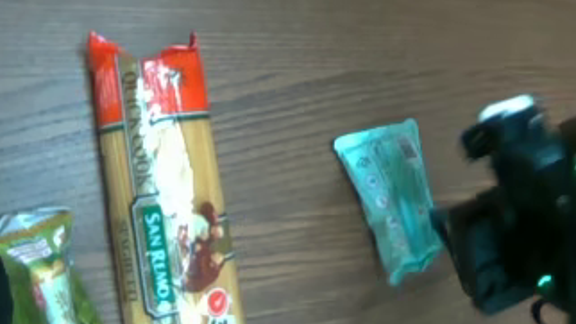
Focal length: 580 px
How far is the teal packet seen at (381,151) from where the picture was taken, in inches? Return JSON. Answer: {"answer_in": 21.3}
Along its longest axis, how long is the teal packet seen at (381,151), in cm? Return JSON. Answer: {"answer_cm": 13.6}
